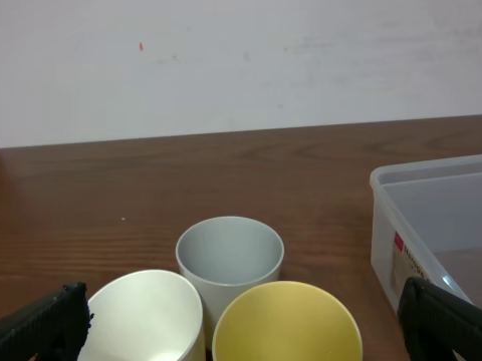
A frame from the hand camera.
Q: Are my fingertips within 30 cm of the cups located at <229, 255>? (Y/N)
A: Y
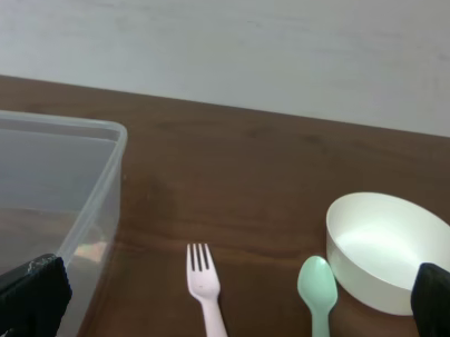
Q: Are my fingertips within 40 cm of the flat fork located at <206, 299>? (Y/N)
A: Y
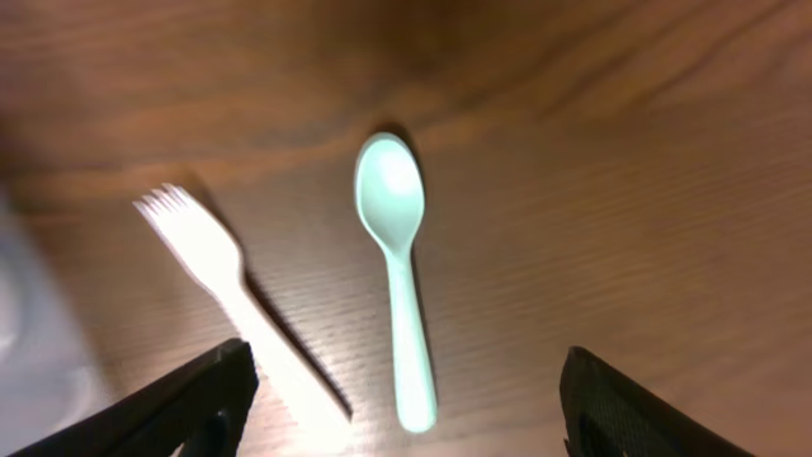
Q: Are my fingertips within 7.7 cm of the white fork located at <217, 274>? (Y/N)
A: N
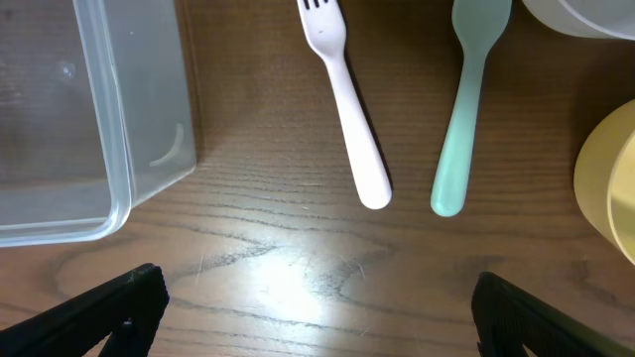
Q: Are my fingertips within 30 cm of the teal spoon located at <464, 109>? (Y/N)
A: Y
